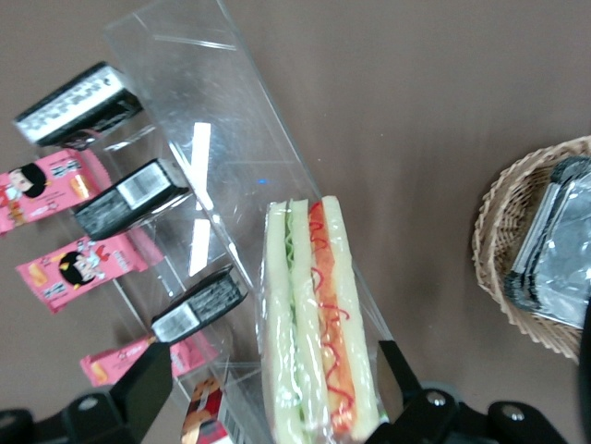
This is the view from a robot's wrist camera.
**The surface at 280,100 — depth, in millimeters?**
~383 mm

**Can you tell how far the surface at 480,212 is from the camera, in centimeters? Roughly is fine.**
~40 cm

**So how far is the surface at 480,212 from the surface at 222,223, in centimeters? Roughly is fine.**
~30 cm

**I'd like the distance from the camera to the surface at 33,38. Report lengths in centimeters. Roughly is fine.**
~36 cm

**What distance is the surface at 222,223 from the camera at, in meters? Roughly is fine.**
~0.25 m

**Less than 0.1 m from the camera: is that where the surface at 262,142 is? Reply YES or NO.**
NO

